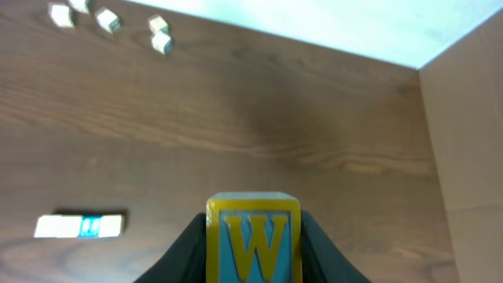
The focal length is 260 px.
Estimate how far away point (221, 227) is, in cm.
8.1
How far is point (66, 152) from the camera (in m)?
0.475
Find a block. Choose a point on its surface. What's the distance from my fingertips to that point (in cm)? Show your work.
Where the fingertips would meet: pixel (248, 234), depth ≈ 9.5 cm
Block: pixel (252, 218), depth ≈ 8.1 cm
Forward = object depth − fingertip depth = 8.1 − 9.5 = -1.4 cm
Right of the fingertips ≈ 0.1 cm
Down from the fingertips ≈ -1.0 cm
Total distance = √(forward² + right² + down²) = √((-1.4)² + 0.1² + (-1.0)²) = 1.7 cm
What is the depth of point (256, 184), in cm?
53.7
